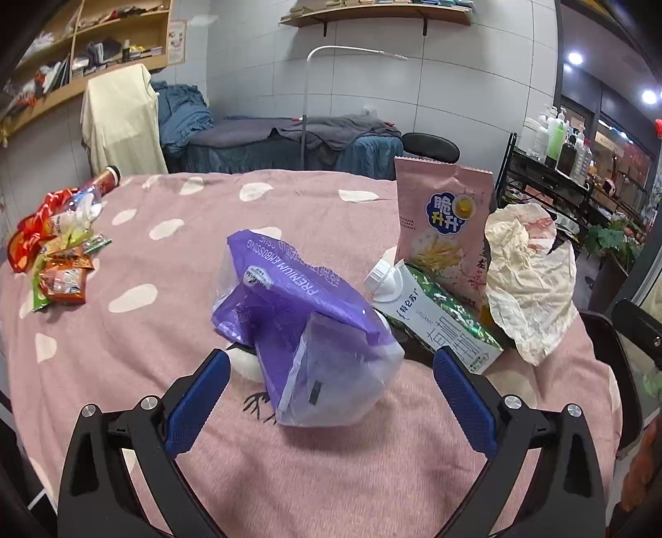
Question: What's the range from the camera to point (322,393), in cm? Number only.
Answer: 11.6

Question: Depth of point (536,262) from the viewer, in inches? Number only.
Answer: 6.5

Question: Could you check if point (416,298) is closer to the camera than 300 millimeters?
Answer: Yes

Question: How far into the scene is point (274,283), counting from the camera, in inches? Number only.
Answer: 5.1

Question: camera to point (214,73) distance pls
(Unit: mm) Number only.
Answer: 1774

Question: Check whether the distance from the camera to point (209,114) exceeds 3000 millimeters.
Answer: No

